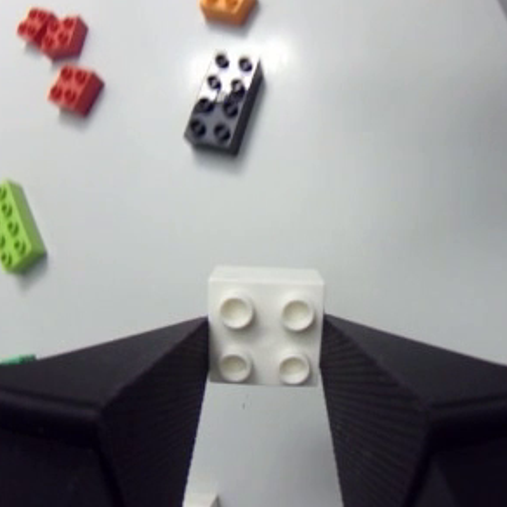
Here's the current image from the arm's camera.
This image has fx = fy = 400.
Can I get the width of the black eight-stud plastic brick at <223, 103>? Round it.
0.03 m.
Which is the closer of the two, the white square four-stud plastic brick at <266, 329> or the worktop at <421, 198>?
The white square four-stud plastic brick.
How far into the scene is the orange square plastic brick at <228, 0>, counting from the camera? Round it.
0.25 m.
